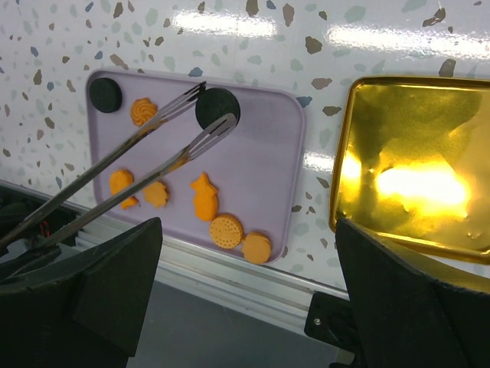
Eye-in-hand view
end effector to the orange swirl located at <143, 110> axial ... 24.2 cm
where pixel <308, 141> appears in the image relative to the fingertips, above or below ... above
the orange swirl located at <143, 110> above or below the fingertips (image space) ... above
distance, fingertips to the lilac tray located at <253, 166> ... 22.5 cm
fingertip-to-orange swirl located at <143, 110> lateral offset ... left by 13.8 cm
